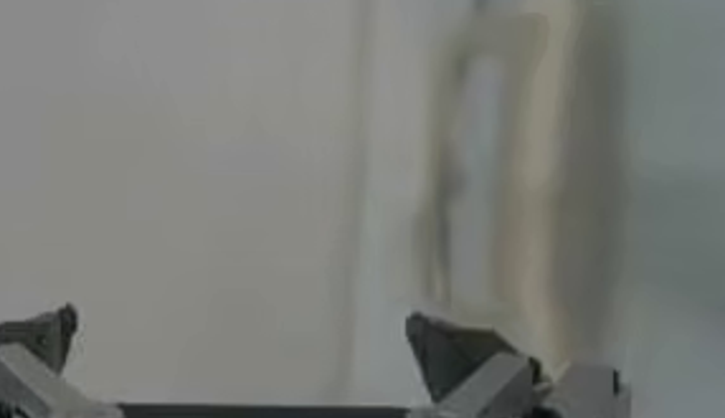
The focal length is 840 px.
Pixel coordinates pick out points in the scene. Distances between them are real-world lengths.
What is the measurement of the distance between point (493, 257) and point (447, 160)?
0.229 feet

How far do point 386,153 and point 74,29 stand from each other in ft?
0.788

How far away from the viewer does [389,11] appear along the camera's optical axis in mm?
553

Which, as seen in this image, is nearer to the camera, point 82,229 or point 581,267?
point 581,267

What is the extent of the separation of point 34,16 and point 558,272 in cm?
41.0

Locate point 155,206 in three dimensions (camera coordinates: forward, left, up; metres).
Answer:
(0.596, 0.150, 0.001)

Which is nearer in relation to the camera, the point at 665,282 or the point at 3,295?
the point at 665,282

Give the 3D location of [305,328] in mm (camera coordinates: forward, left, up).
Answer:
(626, 44, -86)

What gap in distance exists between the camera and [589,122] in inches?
13.05

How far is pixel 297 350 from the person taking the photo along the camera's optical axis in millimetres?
627

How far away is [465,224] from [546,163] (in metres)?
0.081

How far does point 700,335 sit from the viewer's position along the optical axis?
11.00 inches

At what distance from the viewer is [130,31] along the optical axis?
582 mm

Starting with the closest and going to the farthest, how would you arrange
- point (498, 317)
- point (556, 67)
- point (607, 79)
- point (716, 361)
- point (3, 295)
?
point (716, 361) → point (607, 79) → point (556, 67) → point (498, 317) → point (3, 295)

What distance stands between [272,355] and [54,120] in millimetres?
234

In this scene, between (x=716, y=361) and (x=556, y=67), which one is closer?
(x=716, y=361)

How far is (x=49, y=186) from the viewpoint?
22.74 inches

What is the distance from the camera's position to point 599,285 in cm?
32.9

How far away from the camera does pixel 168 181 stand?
596 mm

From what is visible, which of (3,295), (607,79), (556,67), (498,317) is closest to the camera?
(607,79)

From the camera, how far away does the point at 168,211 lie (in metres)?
0.598

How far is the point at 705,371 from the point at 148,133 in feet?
1.367

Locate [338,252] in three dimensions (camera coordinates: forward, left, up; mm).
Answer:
(626, 20, -31)
